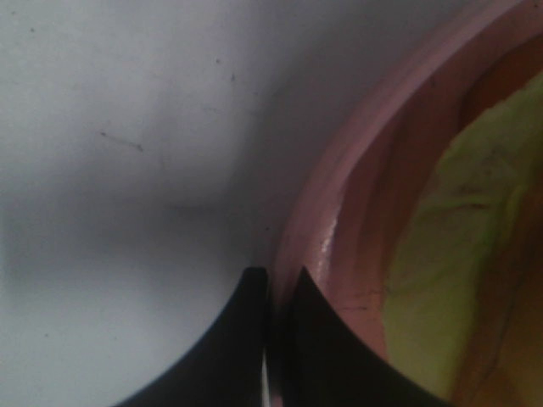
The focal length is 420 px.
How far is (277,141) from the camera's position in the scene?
11.9 cm

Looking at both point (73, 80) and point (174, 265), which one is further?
point (174, 265)

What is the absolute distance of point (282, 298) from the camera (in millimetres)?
105

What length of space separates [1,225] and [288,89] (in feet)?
0.272

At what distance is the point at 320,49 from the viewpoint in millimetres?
111

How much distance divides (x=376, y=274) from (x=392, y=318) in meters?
0.013

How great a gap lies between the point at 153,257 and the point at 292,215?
4.3cm

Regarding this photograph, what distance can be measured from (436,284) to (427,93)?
53 mm

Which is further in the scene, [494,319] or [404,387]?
[494,319]

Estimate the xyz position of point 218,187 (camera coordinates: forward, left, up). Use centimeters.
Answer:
(12.0, 1.5, 0.0)

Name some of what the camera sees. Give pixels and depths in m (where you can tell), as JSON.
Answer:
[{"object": "pink plate", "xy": [319, 203]}, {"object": "sandwich", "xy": [462, 253], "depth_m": 0.116}]

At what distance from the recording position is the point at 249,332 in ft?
0.268

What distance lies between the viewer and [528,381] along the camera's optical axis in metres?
0.108

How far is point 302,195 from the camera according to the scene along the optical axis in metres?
0.125

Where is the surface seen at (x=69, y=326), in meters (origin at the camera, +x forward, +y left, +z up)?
(0.127, 0.060, -0.041)

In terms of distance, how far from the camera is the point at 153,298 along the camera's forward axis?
0.427ft

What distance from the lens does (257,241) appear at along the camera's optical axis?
130 millimetres

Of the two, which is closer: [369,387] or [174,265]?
[369,387]
